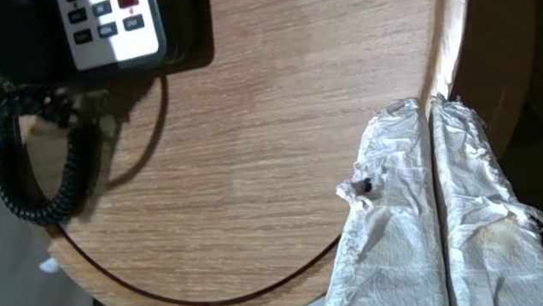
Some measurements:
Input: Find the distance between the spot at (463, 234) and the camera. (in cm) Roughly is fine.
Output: It's roughly 8cm from the lens.
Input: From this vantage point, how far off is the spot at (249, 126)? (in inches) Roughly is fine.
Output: Approximately 13in.
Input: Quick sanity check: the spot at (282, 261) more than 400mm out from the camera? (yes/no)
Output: No
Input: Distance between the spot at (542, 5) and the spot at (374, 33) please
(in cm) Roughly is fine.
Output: Straight line: 61cm.
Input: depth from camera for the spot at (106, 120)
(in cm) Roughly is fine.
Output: The camera is 41cm from the spot at (106, 120).
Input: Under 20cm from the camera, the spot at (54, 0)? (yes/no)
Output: No
